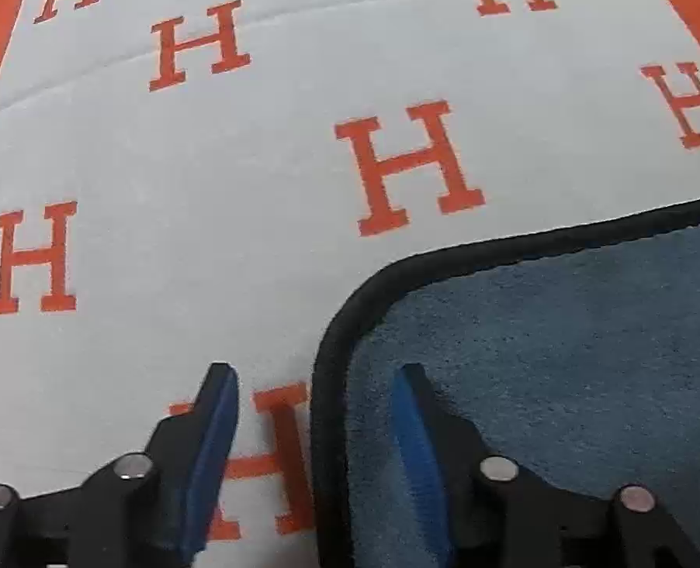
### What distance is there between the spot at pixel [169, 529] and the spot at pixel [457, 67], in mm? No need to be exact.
roughly 182 mm

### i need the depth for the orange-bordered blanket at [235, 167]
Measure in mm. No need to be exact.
roughly 165 mm

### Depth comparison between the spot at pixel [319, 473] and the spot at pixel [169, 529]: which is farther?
the spot at pixel [319, 473]

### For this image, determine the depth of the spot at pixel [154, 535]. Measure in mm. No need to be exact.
roughly 66 mm

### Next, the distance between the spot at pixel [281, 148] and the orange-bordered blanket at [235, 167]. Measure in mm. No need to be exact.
roughly 18 mm

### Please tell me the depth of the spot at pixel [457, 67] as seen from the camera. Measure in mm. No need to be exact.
roughly 175 mm

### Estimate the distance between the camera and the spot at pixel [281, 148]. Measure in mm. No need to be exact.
roughly 167 mm

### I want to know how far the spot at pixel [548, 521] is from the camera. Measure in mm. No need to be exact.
roughly 66 mm

